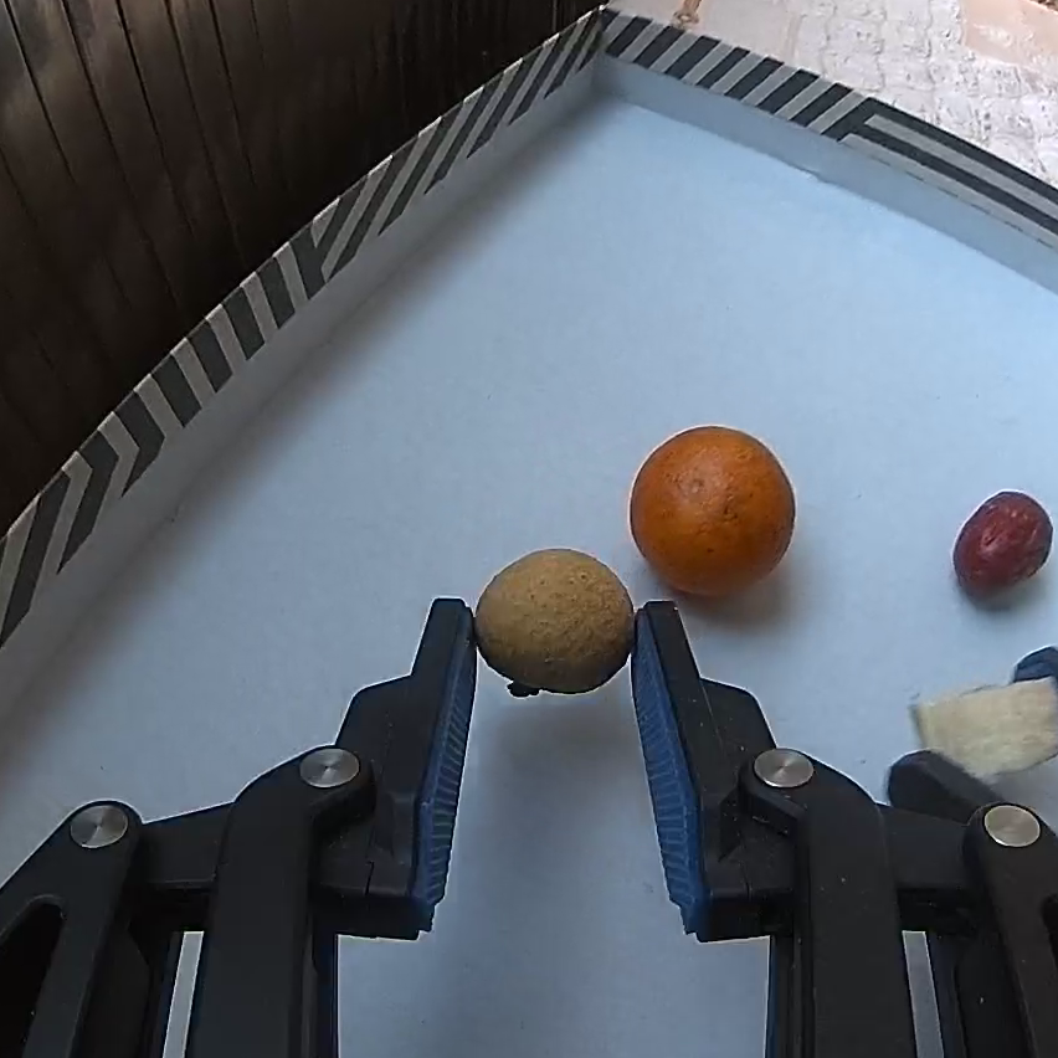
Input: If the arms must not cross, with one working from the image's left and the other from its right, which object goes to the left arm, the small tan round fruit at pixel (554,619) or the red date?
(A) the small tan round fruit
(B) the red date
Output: A
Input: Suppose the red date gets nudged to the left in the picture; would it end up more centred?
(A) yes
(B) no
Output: A
